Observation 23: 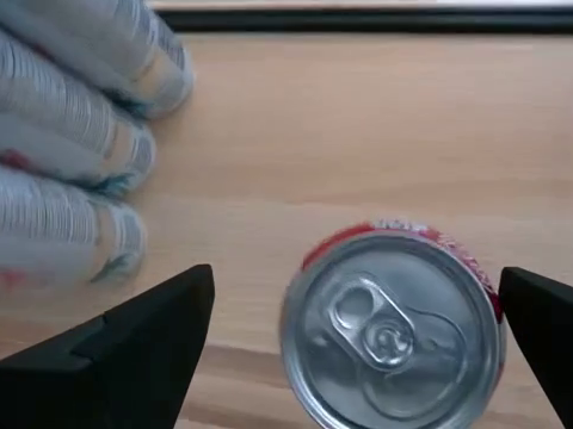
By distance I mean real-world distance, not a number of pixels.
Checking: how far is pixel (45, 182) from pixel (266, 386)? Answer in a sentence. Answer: I'd say 26.5 cm.
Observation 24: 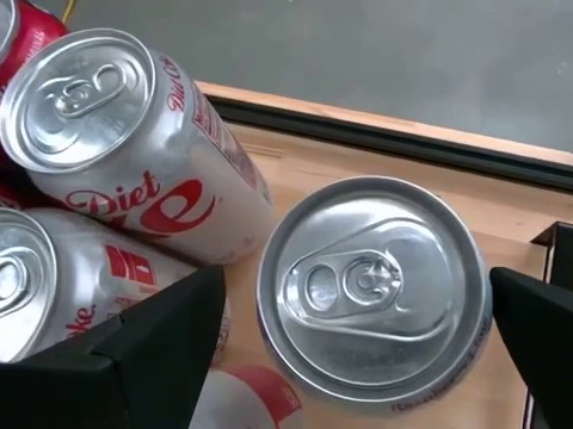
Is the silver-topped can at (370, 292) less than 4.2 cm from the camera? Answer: no
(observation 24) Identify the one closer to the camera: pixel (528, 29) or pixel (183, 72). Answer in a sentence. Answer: Pixel (183, 72) is nearer the lens.
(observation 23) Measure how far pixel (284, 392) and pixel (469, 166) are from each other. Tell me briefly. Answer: Estimated: 26.7 cm.
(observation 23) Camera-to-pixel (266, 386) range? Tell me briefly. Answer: Roughly 36.7 cm from the viewpoint.
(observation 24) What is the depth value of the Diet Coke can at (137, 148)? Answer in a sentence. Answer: The Diet Coke can at (137, 148) sits about 12.4 cm away.
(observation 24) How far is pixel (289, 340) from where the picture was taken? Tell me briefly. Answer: 10.1 cm, roughly.
